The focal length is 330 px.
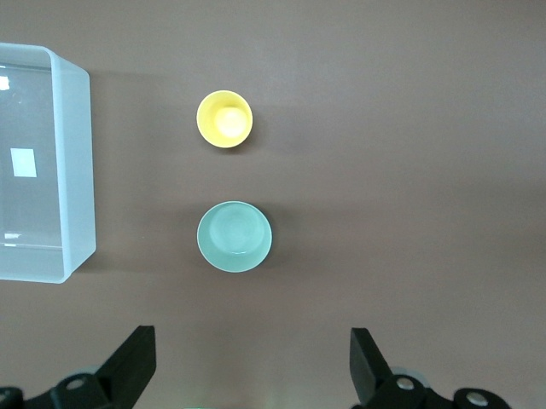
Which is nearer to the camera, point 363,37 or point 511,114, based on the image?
point 363,37

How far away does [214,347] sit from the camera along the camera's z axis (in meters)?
0.633

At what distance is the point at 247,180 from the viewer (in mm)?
560

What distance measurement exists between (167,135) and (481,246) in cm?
58.6

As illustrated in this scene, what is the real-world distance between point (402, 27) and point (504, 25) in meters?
0.161

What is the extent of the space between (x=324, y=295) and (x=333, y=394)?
8.78 inches

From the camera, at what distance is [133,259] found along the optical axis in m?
0.588

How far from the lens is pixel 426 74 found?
1.728 feet

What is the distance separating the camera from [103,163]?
54.8 cm

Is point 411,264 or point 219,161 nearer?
point 219,161

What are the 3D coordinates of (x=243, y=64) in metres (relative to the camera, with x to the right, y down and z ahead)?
(-0.050, -0.226, 0.517)

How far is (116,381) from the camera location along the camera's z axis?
0.115m

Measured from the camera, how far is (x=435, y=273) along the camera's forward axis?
60.8cm

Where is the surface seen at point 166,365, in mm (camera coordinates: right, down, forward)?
(-212, 308, 640)

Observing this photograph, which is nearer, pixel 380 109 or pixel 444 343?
pixel 380 109

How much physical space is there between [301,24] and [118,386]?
530mm

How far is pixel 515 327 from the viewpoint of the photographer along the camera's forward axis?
0.638 meters
